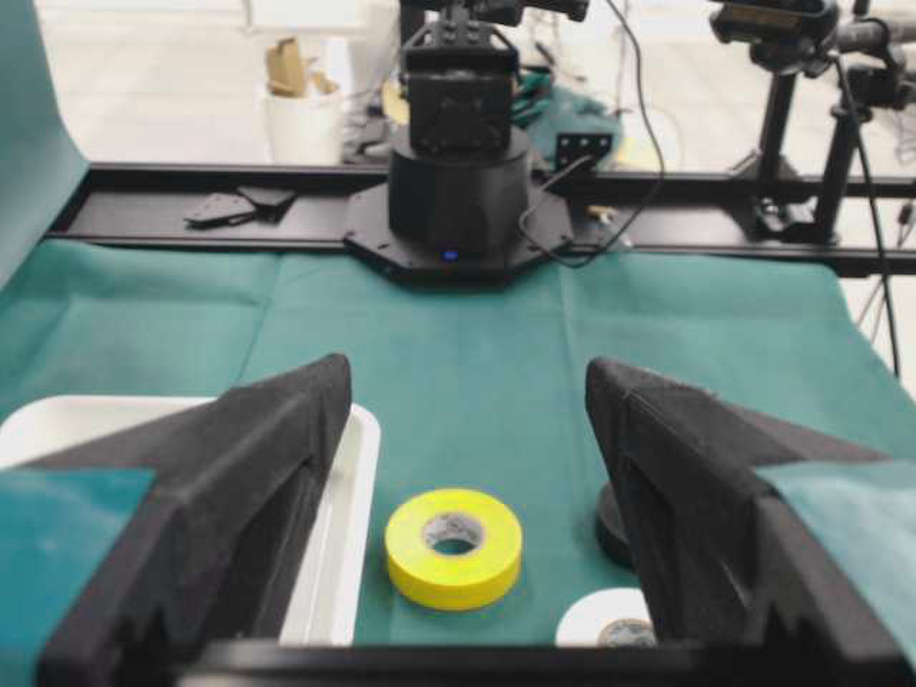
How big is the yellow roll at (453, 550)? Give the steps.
Actual size ≈ 7.2 cm
Opposite edges: (387, 550), (521, 550)
Apparent size = 521 − 387 = 134 px
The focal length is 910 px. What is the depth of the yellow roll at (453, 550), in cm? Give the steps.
Depth = focal length × actual size / apparent size = 910 × 7.2 / 134 = 48.9 cm
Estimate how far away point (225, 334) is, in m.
0.70
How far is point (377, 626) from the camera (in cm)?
46.7
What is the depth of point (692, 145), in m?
2.83
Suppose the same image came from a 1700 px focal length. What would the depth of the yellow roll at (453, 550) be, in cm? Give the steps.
Depth = focal length × actual size / apparent size = 1700 × 7.2 / 134 = 91.3 cm
